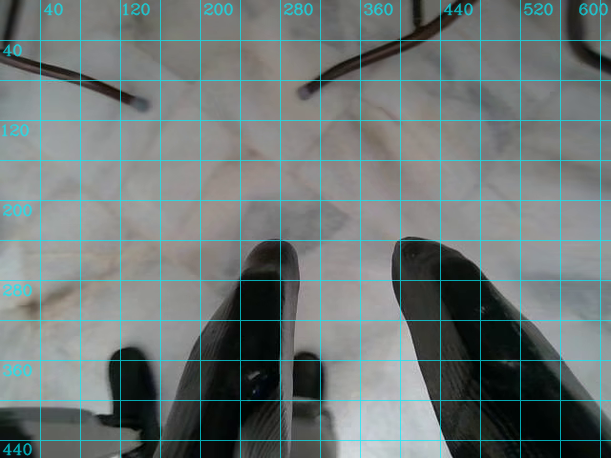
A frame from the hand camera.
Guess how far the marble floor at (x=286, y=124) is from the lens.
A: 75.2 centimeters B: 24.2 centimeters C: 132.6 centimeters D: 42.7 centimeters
A: 75.2 centimeters
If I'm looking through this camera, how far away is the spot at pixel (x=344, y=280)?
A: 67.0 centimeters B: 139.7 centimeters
A: 67.0 centimeters
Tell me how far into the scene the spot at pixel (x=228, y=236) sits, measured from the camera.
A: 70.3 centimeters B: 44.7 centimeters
A: 70.3 centimeters
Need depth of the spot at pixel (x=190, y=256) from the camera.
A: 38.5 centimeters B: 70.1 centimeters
B: 70.1 centimeters
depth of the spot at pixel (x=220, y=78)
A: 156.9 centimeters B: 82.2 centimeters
B: 82.2 centimeters
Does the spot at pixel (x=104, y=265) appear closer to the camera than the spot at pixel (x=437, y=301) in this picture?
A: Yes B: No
B: No
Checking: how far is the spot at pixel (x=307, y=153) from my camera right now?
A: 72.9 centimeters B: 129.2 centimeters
A: 72.9 centimeters
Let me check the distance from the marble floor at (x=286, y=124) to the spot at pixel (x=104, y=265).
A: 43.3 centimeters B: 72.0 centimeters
A: 43.3 centimeters
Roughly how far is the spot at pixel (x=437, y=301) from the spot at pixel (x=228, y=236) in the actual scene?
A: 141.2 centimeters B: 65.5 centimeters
B: 65.5 centimeters
